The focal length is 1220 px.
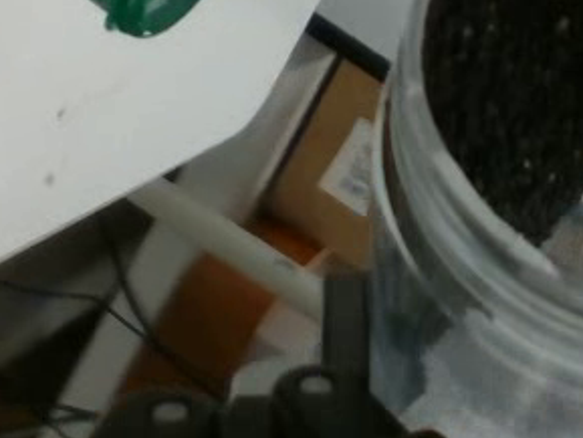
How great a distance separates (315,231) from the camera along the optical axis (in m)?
1.44

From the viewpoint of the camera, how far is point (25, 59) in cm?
47.9

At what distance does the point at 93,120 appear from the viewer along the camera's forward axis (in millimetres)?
580

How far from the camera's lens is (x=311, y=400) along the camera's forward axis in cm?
14.0

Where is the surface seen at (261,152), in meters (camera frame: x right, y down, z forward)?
(-0.033, -0.073, 1.340)

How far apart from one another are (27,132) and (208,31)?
152mm

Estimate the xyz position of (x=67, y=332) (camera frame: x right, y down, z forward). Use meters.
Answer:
(-0.348, 0.176, 1.934)

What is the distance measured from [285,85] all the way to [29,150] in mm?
748

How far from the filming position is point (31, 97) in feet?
1.66

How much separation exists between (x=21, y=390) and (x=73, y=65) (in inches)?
57.39

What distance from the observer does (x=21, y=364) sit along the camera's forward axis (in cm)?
183.2

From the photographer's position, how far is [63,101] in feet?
1.76

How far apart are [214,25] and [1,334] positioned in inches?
44.09

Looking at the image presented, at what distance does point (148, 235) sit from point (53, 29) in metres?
0.86

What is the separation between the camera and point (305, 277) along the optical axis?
3.981 ft

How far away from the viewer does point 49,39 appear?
1.598ft

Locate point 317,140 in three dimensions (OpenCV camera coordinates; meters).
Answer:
(0.030, -0.091, 1.403)
